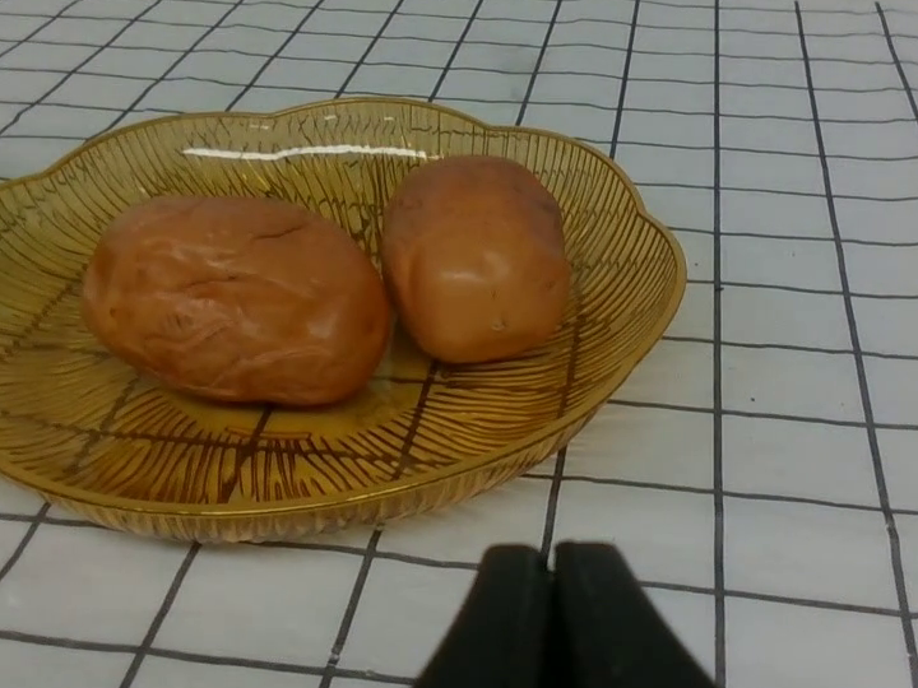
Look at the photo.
How long is it, the potato at pixel (x=231, y=286)? Answer: 3.6 inches.
Give me the width of the potato at pixel (x=231, y=286), please. Answer: 2.5 inches.
At what distance from the camera does the potato at pixel (x=231, y=286) appear? Answer: 13.2 inches.
Estimate how far from the lens the amber plate at pixel (x=168, y=466) is. Answer: 13.8 inches.
